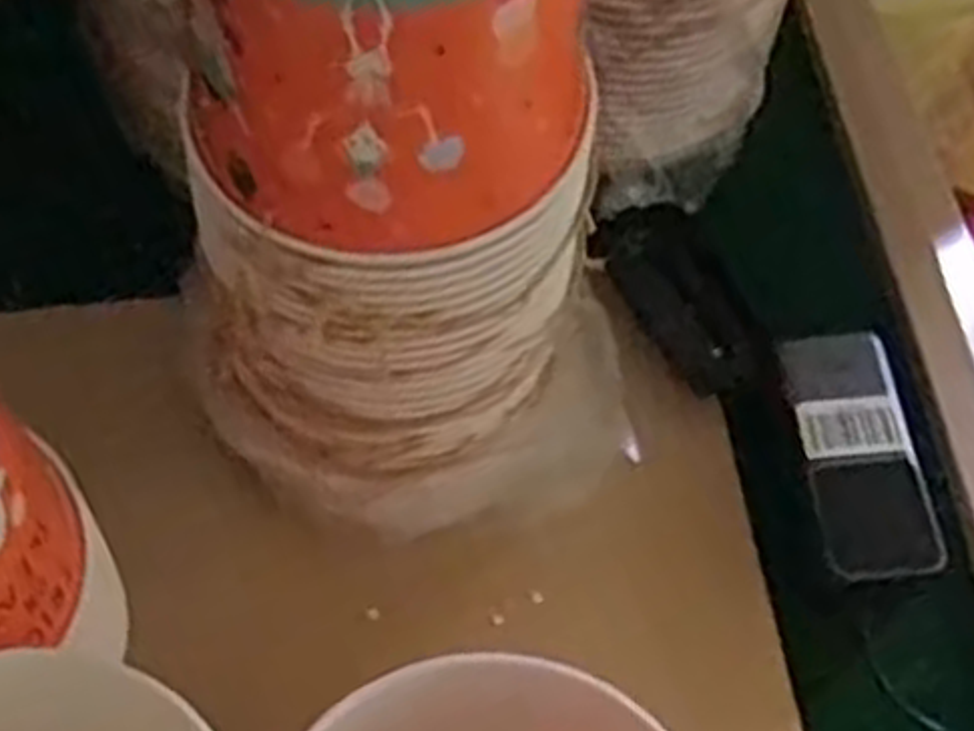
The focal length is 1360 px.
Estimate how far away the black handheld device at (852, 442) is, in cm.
63.8
